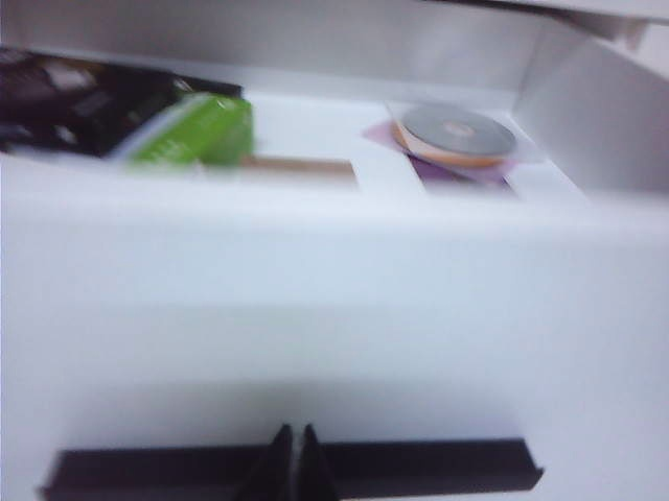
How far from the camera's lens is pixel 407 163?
0.425 m

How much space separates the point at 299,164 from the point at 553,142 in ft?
0.910

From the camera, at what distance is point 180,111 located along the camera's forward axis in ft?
1.061

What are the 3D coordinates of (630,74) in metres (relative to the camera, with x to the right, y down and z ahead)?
(0.230, -0.142, 0.381)

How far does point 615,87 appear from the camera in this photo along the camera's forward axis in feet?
1.302

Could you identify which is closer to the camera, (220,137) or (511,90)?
(220,137)

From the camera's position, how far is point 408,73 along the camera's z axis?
1.350 ft

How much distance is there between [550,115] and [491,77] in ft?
0.242

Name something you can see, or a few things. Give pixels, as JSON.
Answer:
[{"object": "black bar handle", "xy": [417, 466]}]

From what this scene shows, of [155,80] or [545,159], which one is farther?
[545,159]

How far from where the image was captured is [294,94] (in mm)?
474

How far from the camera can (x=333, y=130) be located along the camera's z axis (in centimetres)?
45.4

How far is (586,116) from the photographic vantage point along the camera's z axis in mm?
430

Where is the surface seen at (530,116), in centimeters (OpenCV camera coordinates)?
(17.5, -12.7, 44.5)

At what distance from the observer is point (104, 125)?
261mm

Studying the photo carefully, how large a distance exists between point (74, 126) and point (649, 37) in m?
0.454

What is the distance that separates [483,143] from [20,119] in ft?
1.211
